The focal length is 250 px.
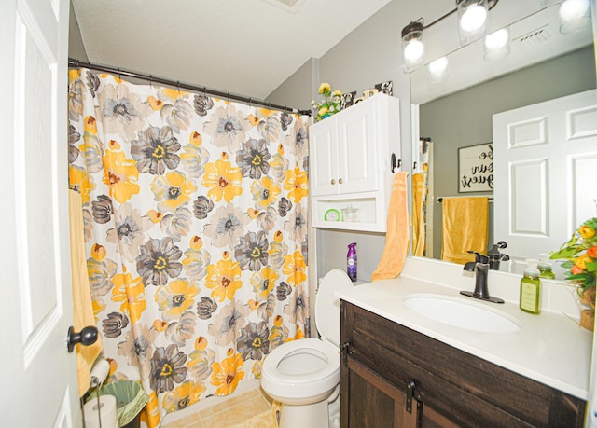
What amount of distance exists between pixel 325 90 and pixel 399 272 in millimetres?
1289

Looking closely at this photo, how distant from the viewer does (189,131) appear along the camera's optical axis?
164 centimetres

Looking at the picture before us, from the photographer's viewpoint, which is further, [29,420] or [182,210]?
[182,210]

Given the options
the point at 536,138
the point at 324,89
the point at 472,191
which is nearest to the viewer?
the point at 536,138

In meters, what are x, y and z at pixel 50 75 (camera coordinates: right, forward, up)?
(-0.63, 0.64, 0.36)

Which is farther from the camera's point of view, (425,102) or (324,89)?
(324,89)

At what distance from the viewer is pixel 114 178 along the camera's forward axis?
1438 mm

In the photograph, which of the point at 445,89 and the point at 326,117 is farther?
the point at 326,117

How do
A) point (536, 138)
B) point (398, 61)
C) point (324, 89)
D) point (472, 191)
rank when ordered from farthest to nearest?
point (324, 89)
point (398, 61)
point (472, 191)
point (536, 138)

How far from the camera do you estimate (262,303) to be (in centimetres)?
192

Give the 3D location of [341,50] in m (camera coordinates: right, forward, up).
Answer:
(0.31, 1.80, 1.18)

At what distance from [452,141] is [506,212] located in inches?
16.2

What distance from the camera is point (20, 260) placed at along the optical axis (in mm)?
445

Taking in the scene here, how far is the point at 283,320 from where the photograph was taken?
2.03 meters

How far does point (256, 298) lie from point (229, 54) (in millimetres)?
1906

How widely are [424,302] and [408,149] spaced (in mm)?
814

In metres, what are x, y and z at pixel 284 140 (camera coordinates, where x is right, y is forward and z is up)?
(-0.11, 1.98, 0.58)

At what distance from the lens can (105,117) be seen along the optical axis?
1420 mm

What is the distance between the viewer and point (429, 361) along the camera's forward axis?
852 mm

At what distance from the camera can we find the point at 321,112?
5.67 feet

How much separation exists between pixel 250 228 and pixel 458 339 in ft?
4.62

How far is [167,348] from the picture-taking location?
62.9 inches

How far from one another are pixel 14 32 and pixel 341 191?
1.41 m
